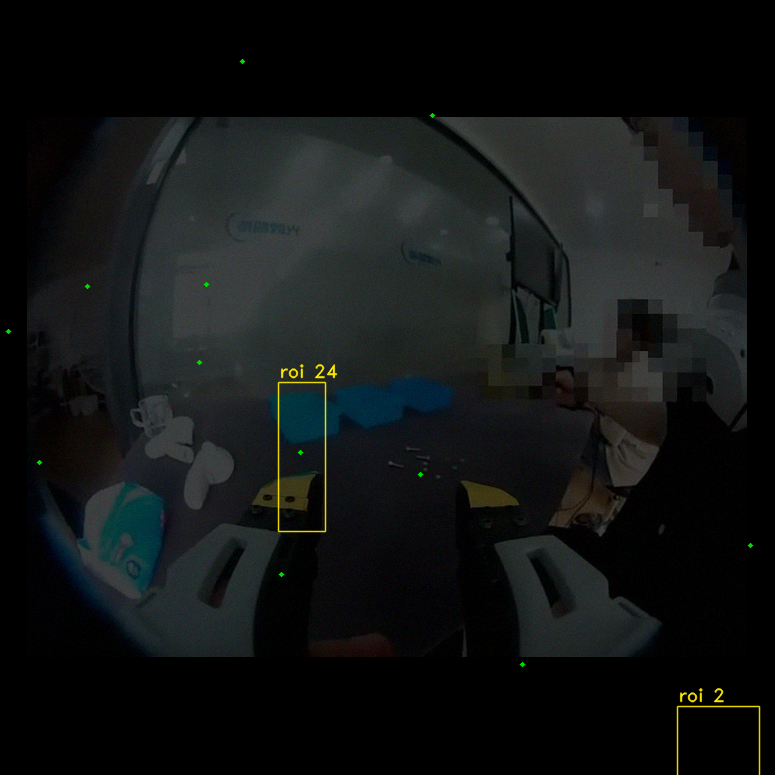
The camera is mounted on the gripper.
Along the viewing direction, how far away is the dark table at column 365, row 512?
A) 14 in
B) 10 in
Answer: B)
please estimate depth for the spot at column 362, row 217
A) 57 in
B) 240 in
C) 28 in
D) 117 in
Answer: C)
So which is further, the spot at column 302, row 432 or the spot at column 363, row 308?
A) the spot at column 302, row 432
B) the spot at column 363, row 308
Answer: B)
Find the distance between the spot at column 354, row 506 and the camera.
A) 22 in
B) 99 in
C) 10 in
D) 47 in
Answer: C)
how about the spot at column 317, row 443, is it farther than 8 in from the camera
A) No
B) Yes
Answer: B)
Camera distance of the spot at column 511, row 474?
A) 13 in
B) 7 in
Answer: A)
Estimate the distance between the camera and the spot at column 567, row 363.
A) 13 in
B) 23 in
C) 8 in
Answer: A)
